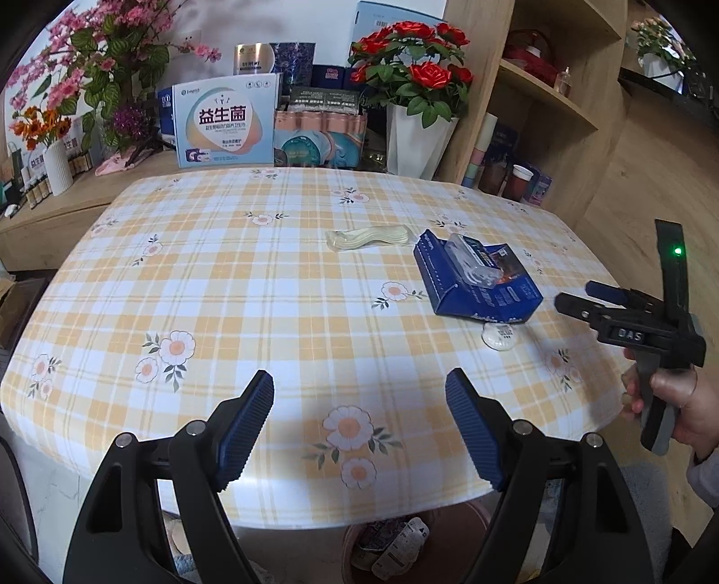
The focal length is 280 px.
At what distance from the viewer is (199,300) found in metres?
0.261

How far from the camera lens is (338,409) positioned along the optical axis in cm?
21.2

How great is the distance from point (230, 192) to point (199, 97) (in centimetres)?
32.0

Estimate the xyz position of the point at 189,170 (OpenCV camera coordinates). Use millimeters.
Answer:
(-430, -327, 558)

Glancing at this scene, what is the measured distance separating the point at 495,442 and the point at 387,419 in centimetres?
15.6

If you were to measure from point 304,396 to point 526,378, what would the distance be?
23.7cm

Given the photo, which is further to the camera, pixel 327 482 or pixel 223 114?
pixel 223 114

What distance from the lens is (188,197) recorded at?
0.401 meters

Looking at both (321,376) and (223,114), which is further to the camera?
(223,114)

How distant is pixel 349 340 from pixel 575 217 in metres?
0.923

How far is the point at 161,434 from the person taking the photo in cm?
16.2

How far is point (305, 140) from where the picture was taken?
1.692 ft

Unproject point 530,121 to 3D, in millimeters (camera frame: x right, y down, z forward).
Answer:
(653, -666, 729)

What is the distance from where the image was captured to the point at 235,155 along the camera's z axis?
1.881 feet

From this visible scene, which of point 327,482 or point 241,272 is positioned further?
point 241,272

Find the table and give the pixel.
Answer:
(269, 287)

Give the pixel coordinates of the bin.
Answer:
[417,545]

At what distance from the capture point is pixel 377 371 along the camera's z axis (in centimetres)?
24.2

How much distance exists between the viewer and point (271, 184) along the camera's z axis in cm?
46.1
